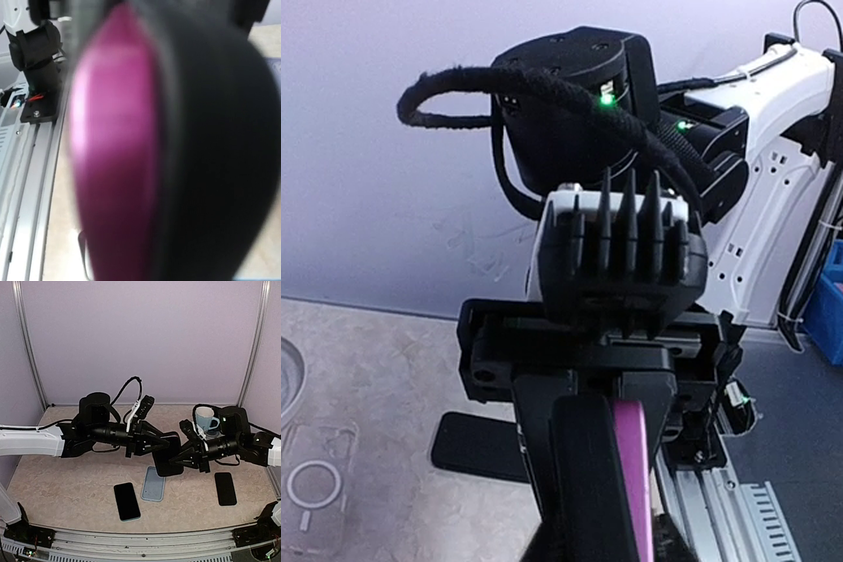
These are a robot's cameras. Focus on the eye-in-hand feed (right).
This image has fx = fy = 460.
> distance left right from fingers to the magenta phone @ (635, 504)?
right: 6 mm
